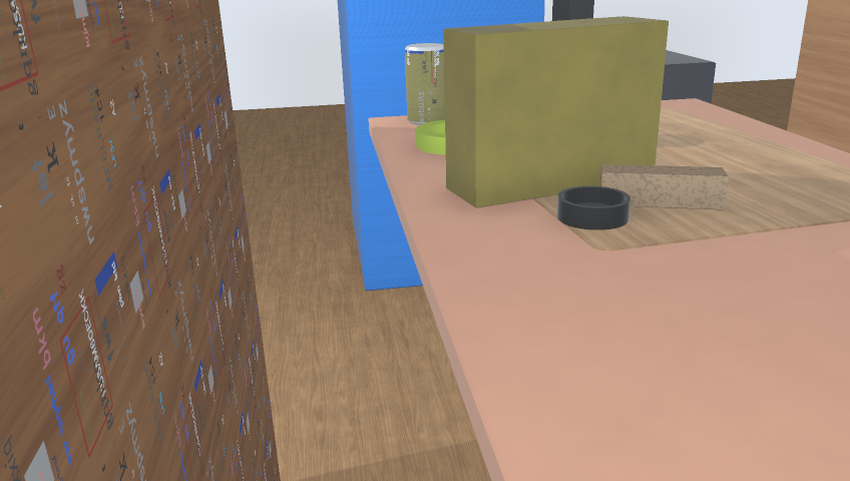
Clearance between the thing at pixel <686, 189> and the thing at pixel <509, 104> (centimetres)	2.3 centimeters
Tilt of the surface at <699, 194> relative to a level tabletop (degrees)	90 degrees
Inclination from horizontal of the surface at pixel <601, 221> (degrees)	89 degrees
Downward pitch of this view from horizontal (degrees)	22 degrees
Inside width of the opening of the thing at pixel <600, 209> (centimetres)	6.2 centimeters
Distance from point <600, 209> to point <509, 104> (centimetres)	14.6 centimeters
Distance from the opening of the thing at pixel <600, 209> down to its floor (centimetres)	1.7 centimeters
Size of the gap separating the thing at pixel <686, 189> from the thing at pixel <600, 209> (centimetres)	0.4 centimeters
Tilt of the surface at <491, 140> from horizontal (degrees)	90 degrees
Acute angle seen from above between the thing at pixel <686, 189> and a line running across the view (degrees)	11 degrees
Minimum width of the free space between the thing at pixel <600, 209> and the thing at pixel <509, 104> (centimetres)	4.3 centimeters
